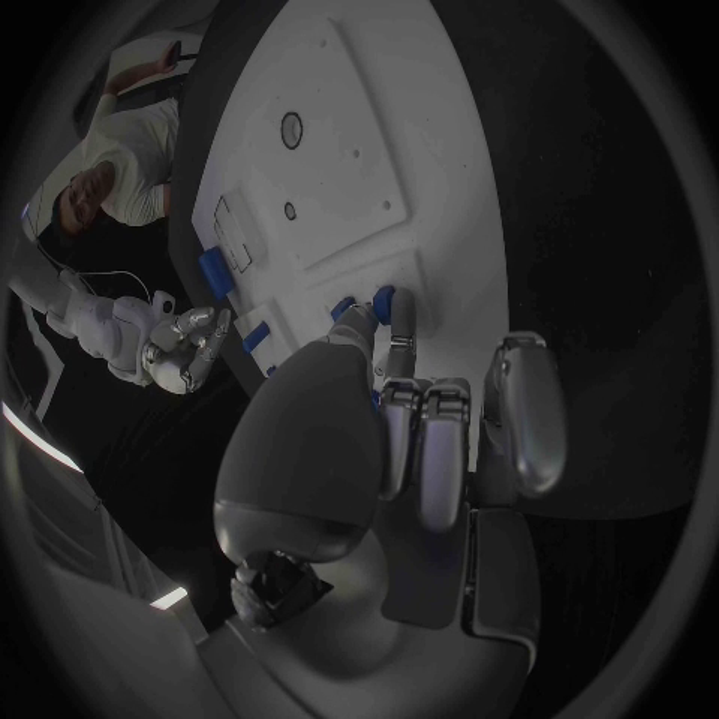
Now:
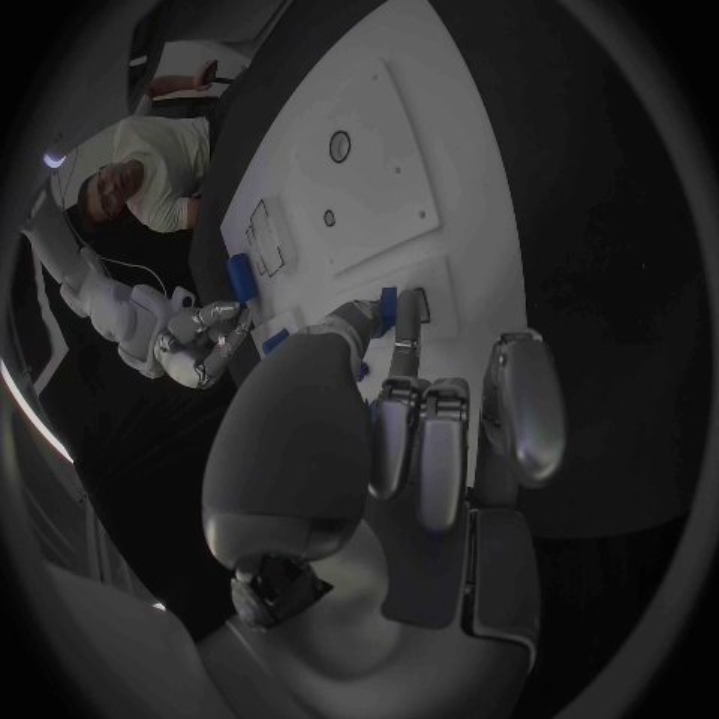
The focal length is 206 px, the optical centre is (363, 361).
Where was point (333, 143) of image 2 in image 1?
[284, 126]
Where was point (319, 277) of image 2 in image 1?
[290, 270]
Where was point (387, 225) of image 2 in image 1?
[350, 217]
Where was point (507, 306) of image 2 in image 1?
[487, 304]
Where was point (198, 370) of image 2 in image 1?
[184, 377]
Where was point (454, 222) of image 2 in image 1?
[426, 210]
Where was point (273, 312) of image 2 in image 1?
[251, 304]
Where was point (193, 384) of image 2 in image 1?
[182, 390]
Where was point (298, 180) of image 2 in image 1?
[256, 171]
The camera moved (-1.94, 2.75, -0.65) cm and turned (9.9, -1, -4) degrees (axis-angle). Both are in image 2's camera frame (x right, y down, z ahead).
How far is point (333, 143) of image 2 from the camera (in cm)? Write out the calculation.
Same point in image 1: (284, 126)
Lens distortion: too large to triangulate
Depth ≈ 13.1 cm
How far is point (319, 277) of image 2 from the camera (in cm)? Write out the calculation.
Same point in image 1: (290, 270)
Lens distortion: too large to triangulate
Depth ≈ 20.8 cm
